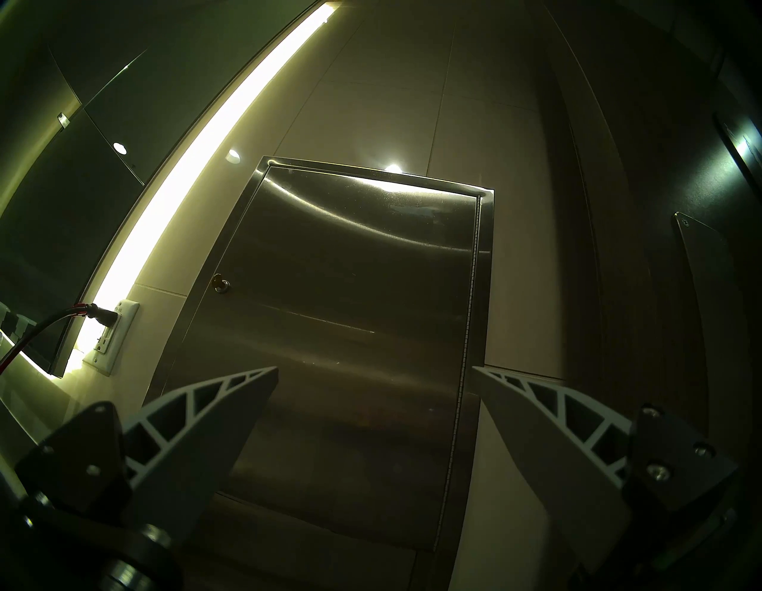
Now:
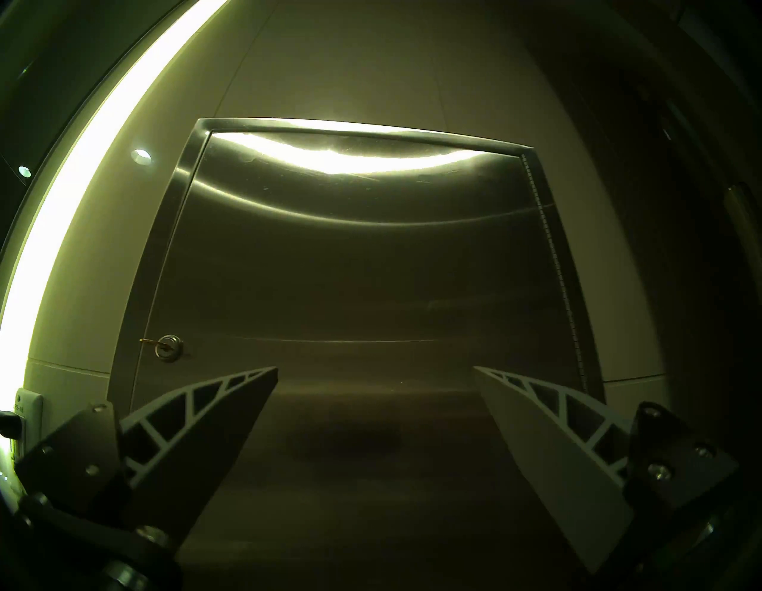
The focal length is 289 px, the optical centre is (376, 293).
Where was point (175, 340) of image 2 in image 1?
[227, 284]
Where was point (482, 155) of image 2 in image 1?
[444, 195]
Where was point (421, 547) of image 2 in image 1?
[321, 420]
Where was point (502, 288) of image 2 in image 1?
[422, 285]
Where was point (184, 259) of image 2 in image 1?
[240, 240]
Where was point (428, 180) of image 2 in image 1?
[396, 209]
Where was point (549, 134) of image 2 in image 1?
[517, 178]
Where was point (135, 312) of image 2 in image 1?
[208, 265]
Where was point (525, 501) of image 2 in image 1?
[393, 417]
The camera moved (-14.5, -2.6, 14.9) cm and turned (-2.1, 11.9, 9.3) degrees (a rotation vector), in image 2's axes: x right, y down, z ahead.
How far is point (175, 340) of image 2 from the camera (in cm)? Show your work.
Match in image 1: (227, 284)
Lens distortion: too large to triangulate
Depth ≈ 21.6 cm
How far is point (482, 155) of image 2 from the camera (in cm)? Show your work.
Match in image 1: (444, 195)
Lens distortion: small
Corrected for the turn = (444, 195) rotated by (2.1, -11.9, -9.3) degrees = (366, 180)
Shift in x = 366 − 482 = -116 px
Pixels from centre = 366 − 376 = -10 px
Depth = (focal length × move right − pixels from centre × move ahead) ÷ shift = (289 × (-14.5) − (-10) × 14.9) ÷ (-116) = (-4190.5 − (-149)) ÷ (-116) = -4041.5 ÷ (-116) = 34.8 cm
